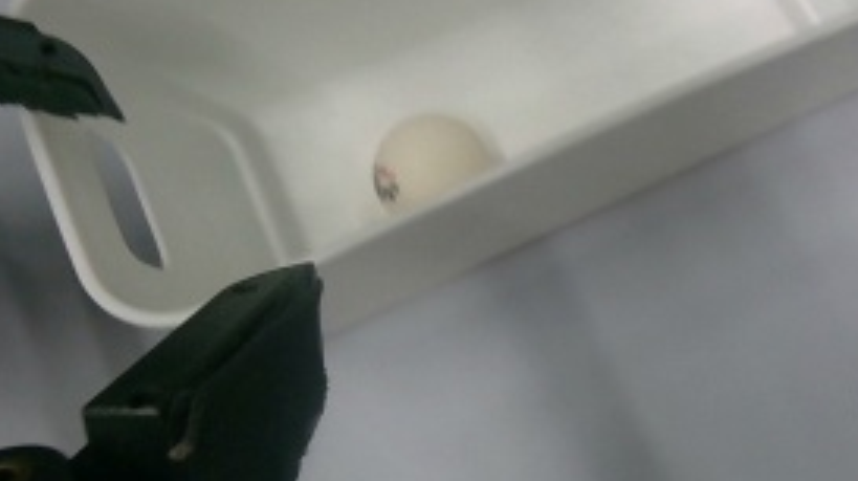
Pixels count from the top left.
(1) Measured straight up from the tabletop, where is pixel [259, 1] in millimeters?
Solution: 63mm
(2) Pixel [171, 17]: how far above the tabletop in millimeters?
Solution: 69mm
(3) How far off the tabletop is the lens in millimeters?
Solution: 246mm
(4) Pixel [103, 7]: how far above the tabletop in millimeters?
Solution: 83mm
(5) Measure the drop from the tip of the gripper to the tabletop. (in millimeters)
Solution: 136mm
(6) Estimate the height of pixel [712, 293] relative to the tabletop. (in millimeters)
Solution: 0mm
